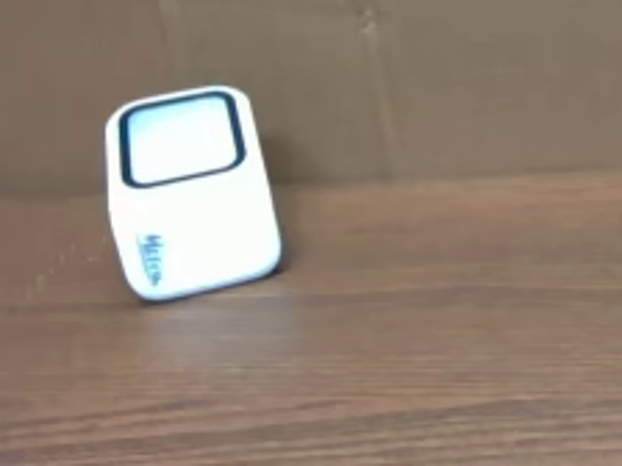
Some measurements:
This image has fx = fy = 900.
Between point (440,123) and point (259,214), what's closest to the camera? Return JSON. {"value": "point (259,214)"}
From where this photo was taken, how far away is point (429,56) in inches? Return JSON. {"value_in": 24.0}
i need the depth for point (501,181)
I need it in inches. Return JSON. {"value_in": 24.4}
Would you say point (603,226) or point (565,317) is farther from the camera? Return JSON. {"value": "point (603,226)"}
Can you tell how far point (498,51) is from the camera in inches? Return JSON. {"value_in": 23.3}
